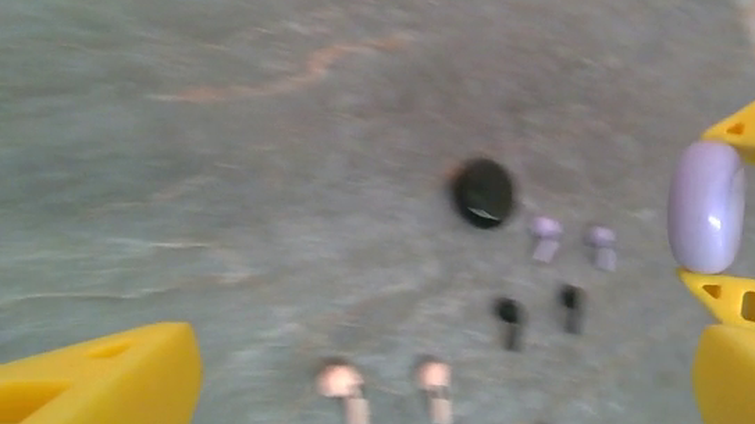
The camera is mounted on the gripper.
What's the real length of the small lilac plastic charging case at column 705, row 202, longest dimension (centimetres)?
Around 5 centimetres long.

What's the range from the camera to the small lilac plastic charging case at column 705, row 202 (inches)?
Depth: 7 inches.

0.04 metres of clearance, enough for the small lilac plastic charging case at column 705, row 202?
yep

